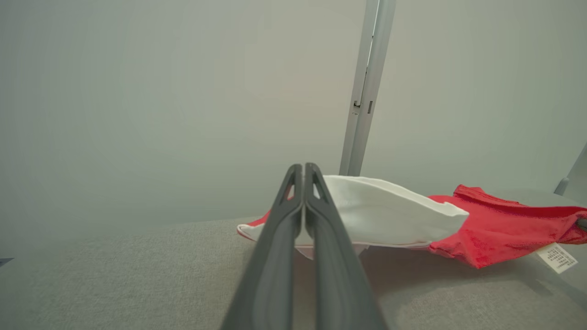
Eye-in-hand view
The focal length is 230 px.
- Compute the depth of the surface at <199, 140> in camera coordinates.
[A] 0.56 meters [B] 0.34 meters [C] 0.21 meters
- [A]
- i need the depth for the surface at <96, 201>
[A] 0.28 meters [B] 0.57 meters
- [B]
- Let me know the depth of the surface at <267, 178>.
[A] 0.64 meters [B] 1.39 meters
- [A]
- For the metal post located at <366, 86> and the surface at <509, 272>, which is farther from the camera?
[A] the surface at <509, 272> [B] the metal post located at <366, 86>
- [B]
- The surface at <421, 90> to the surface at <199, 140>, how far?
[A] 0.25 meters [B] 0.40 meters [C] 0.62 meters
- [C]
